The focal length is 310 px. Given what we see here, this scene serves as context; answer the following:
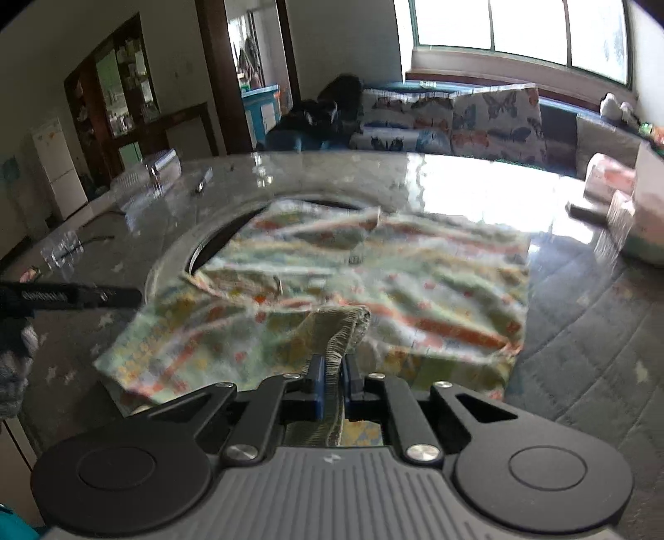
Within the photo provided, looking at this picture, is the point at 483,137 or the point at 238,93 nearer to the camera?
the point at 483,137

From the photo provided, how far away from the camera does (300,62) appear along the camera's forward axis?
74.02 inches

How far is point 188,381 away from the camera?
0.664ft

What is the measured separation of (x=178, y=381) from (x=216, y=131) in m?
3.091

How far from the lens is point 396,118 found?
168.3 centimetres

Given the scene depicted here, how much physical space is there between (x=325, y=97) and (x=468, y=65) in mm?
1330

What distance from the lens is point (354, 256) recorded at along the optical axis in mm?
313

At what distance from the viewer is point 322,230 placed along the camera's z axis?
0.354 meters

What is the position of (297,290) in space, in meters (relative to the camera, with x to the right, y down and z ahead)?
(-0.034, 0.003, 0.286)

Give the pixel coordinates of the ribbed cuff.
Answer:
(340, 328)

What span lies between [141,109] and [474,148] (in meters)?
3.338

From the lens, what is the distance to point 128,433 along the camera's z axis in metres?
0.052

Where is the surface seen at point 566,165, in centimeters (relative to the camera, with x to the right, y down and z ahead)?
(147.7, -77.4, 141.2)

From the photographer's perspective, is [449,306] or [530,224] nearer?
[449,306]

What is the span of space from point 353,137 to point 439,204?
1551 mm

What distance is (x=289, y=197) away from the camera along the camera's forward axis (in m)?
0.460

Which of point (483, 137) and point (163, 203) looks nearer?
point (163, 203)

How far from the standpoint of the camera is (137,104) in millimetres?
2650
